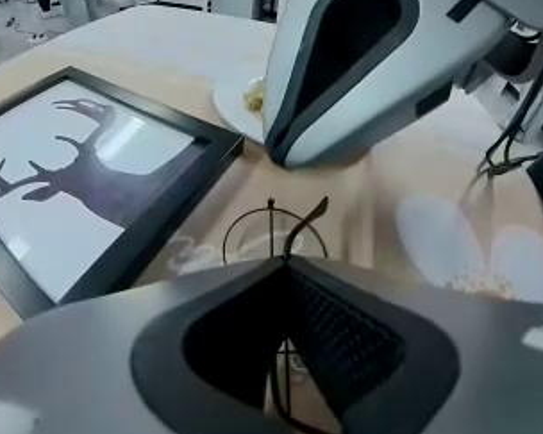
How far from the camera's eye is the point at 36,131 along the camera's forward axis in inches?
6.14

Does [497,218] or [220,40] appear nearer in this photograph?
[497,218]

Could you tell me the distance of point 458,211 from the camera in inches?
6.91

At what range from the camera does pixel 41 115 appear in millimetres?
166

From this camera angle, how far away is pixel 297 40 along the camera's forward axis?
9.9cm

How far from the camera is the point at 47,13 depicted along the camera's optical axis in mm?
1973

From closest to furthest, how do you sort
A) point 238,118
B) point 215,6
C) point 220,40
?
point 238,118 → point 220,40 → point 215,6

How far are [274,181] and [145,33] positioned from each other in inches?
12.31

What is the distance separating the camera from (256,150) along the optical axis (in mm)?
188

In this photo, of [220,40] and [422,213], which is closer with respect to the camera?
[422,213]

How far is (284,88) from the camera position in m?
0.103

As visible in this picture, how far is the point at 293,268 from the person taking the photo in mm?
115

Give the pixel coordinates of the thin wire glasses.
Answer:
(272, 227)

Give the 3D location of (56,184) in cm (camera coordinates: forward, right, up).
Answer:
(13.8, -12.8, 1.0)

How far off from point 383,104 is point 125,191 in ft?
0.459

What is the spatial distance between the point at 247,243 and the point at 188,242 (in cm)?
3.1

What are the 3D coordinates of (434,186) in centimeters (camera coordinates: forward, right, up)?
(18.8, 12.5, 1.7)

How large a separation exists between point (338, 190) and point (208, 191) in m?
0.085
